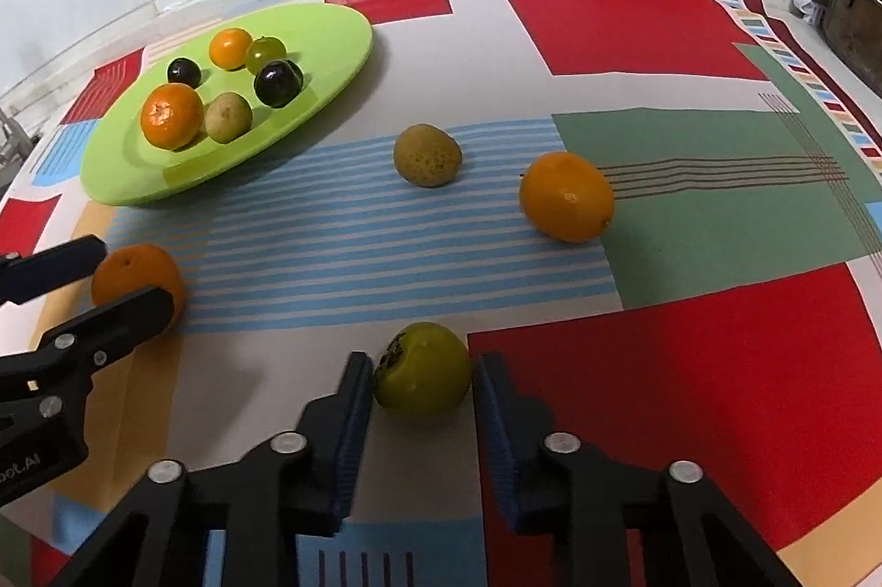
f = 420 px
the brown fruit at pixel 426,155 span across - 29mm
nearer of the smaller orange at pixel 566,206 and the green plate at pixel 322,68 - The smaller orange
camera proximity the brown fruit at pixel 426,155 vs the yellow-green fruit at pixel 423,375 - The yellow-green fruit
